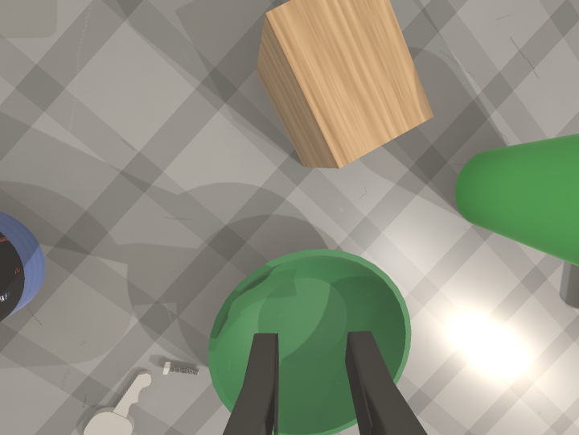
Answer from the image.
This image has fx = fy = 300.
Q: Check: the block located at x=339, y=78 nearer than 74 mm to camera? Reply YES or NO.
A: NO
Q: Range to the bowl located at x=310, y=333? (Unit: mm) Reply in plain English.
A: About 176 mm from the camera.
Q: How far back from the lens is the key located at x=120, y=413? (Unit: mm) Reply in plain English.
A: Approximately 167 mm.
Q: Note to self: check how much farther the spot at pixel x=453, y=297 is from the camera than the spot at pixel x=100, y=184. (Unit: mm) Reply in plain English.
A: 43 mm behind.
